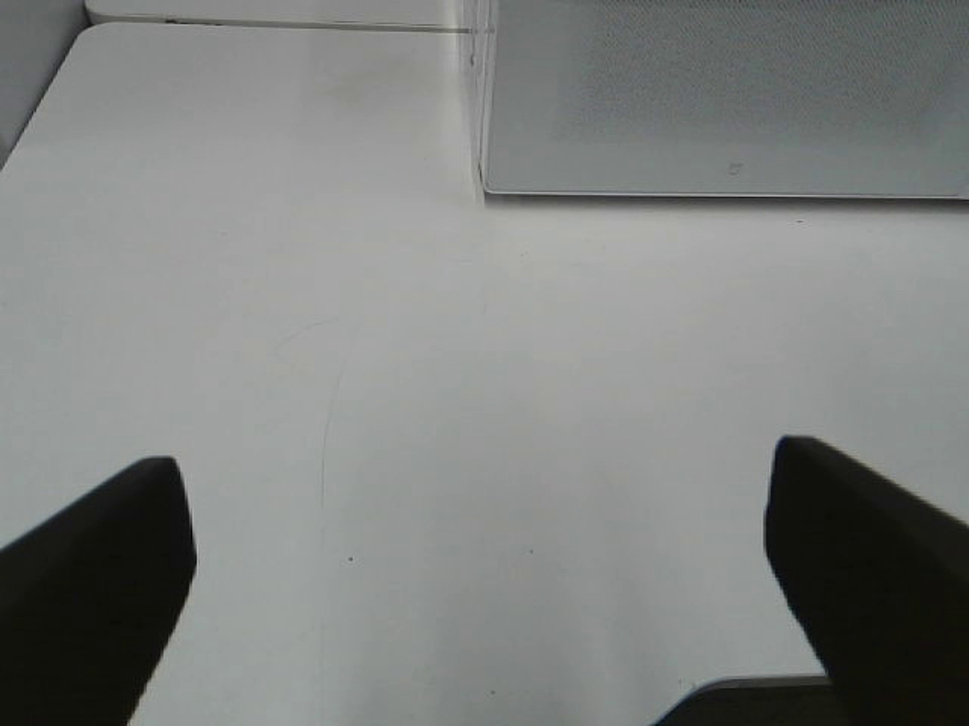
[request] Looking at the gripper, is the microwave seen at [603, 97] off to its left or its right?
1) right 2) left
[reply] 1)
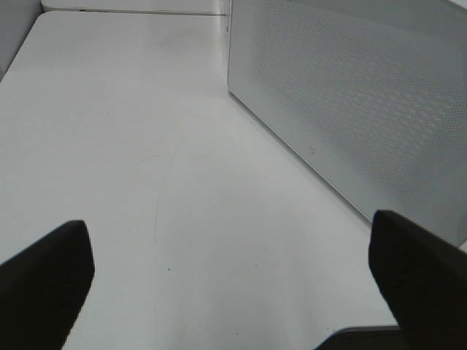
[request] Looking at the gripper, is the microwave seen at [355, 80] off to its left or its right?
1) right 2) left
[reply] 1)
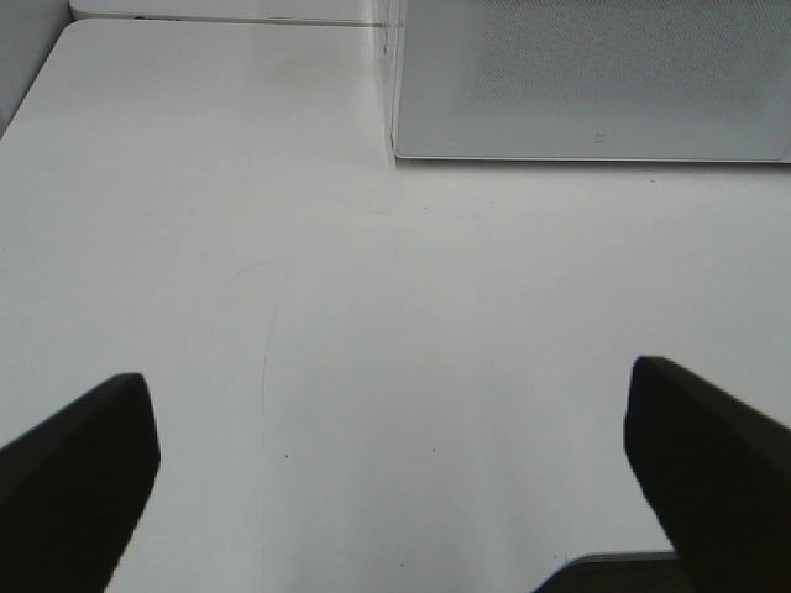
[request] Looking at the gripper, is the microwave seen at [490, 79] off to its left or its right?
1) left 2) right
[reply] 2)
